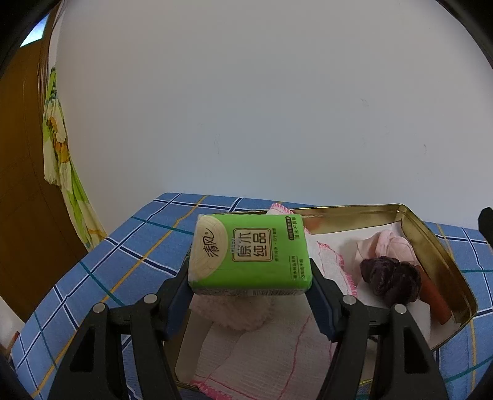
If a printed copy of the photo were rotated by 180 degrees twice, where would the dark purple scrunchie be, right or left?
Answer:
right
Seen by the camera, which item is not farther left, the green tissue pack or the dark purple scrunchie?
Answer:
the dark purple scrunchie
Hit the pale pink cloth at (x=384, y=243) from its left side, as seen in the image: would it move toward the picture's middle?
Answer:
no
